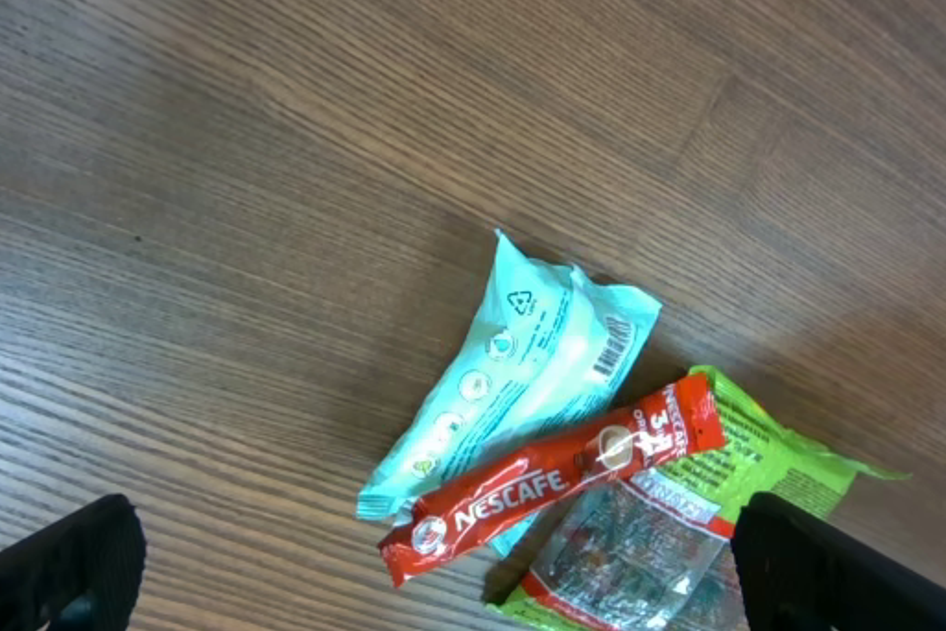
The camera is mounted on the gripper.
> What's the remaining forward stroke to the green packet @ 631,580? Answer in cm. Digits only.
13.1
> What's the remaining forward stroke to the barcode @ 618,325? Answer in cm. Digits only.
14.3
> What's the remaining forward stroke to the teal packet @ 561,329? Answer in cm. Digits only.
12.9
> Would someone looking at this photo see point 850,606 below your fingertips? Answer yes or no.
Yes
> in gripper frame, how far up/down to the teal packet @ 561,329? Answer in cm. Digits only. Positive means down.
+3.2
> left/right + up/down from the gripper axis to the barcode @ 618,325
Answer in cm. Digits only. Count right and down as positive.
+7.2, +3.7
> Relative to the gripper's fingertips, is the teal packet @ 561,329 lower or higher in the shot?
Higher
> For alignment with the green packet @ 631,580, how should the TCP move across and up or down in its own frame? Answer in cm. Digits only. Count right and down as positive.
+9.2, +16.9
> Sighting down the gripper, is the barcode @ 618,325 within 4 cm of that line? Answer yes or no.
No
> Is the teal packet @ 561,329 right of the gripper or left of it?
right
